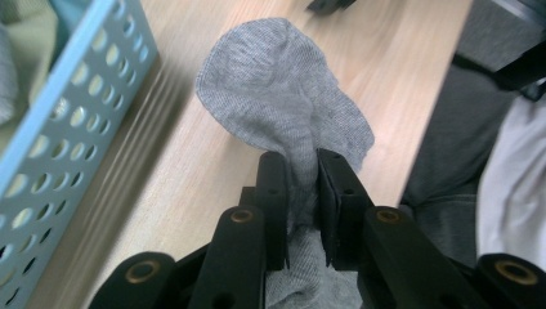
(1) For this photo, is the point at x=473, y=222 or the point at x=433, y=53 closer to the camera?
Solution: the point at x=433, y=53
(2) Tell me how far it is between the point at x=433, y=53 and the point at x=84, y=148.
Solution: 24.2 centimetres
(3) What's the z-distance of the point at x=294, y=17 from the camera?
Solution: 19.5 centimetres
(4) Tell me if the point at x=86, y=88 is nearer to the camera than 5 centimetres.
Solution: no
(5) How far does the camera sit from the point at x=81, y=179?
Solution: 14.7 centimetres
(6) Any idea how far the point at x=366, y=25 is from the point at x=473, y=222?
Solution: 23.5 centimetres
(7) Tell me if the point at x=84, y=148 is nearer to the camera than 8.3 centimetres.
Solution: no
